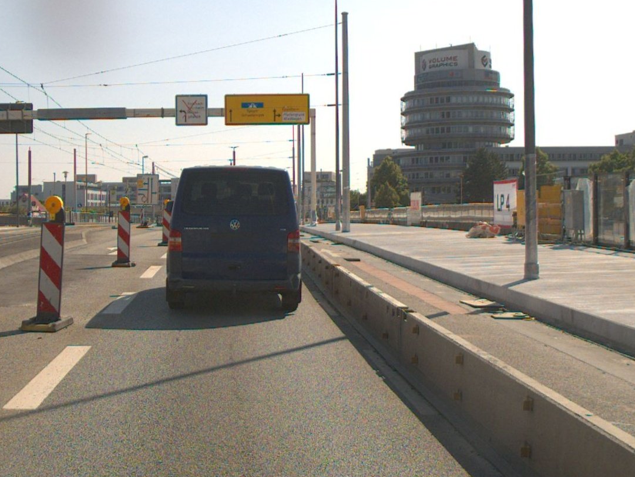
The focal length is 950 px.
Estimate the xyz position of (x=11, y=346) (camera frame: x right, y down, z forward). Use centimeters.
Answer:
(-317, 107, 966)

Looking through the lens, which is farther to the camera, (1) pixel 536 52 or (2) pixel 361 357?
(1) pixel 536 52

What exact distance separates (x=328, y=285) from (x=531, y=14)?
5.72 metres

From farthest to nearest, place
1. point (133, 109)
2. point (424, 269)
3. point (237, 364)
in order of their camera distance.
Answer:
point (133, 109) → point (424, 269) → point (237, 364)

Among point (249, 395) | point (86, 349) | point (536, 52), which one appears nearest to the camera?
point (249, 395)

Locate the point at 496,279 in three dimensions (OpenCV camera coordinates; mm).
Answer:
(3078, 656, 16761)

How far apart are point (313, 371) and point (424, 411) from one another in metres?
1.61

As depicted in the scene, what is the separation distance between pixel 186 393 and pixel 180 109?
190ft

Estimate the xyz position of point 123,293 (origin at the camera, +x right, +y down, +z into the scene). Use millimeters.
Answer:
(-3121, 842, 15154)

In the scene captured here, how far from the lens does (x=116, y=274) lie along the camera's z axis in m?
18.8

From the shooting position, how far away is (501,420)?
6062mm

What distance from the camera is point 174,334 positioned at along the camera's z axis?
10699 millimetres

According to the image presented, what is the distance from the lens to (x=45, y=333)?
10556 mm

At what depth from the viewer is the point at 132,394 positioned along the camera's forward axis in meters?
7.50

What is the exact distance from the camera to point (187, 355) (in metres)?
9.28

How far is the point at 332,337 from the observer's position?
10798mm

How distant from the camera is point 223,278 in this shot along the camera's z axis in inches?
483

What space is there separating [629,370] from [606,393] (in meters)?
1.75

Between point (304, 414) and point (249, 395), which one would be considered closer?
point (304, 414)

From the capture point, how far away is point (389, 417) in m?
6.86

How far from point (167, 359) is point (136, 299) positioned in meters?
5.34

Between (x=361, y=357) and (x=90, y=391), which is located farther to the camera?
(x=361, y=357)

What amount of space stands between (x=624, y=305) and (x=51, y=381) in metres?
7.71
